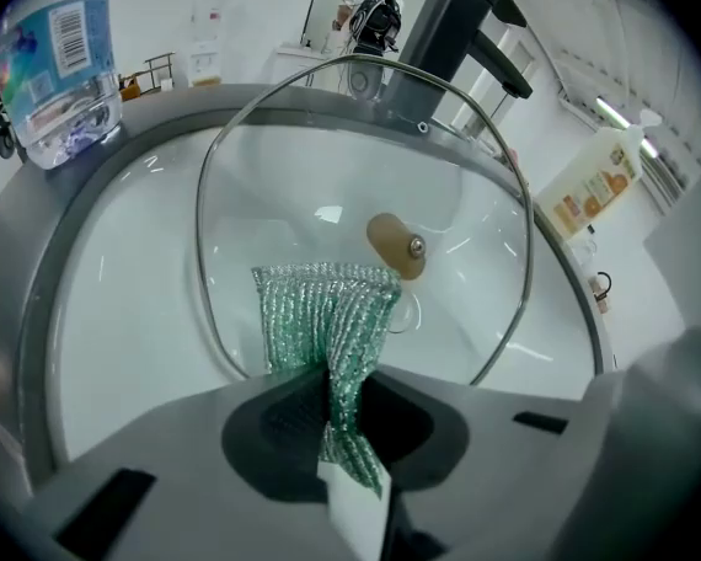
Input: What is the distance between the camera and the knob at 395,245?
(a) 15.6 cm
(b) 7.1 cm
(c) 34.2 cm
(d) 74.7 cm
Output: a
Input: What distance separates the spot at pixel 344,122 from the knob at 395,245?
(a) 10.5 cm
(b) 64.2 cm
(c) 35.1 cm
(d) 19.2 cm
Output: a
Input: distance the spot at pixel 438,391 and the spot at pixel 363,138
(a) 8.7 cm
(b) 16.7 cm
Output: b
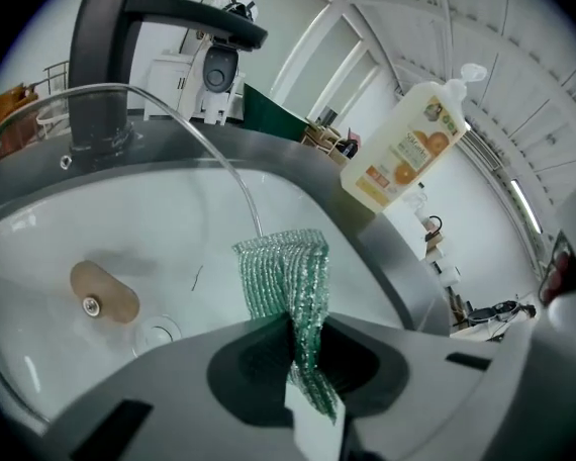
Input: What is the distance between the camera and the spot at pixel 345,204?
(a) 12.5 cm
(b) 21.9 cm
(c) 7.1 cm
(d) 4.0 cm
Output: b
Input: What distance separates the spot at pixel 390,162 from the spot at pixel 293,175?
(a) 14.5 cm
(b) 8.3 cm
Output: a
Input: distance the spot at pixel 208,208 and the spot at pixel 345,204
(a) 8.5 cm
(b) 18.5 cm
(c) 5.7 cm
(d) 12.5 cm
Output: b
